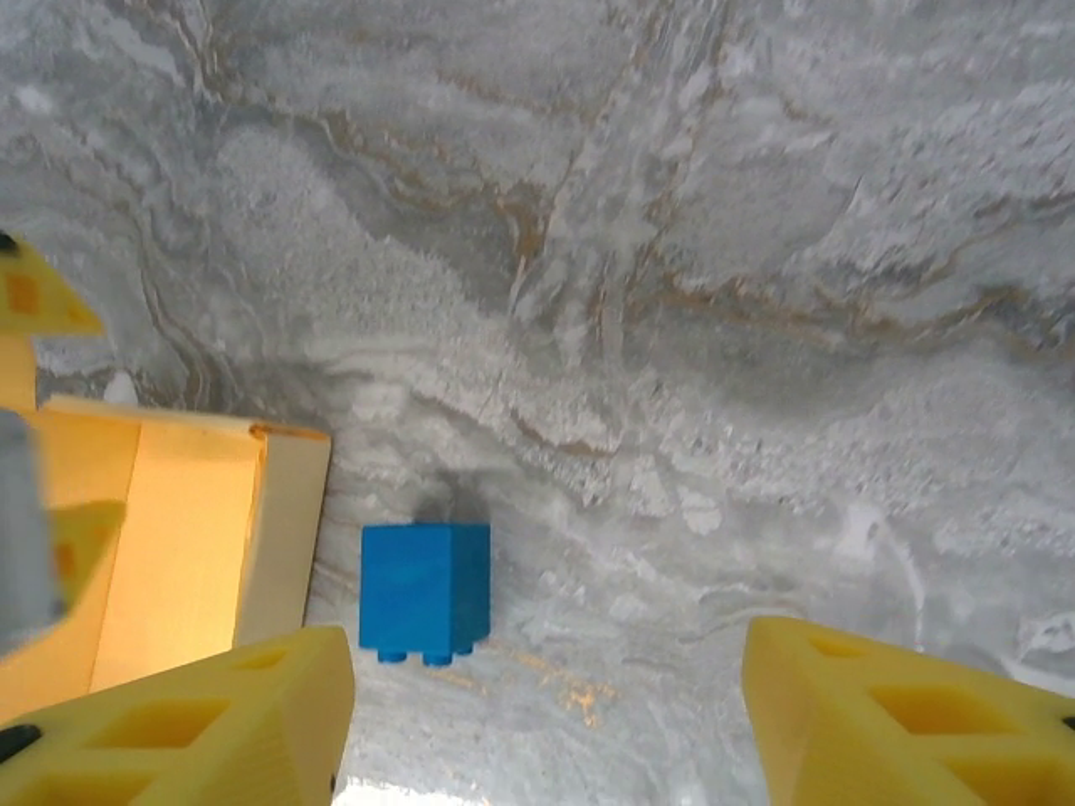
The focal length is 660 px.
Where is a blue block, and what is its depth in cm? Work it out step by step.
Position in the image: (424, 591)
Endpoints: (424, 523), (424, 662)
Size in the image = 662 − 523 = 139 px
Real size ≈ 4.3 cm
Distance from the camera = focal length × real size ÷ size in the image = 660 × 4.3 ÷ 139 = 20.4 cm
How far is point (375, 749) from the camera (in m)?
0.23
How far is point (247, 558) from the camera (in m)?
0.22
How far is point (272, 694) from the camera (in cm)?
7.2
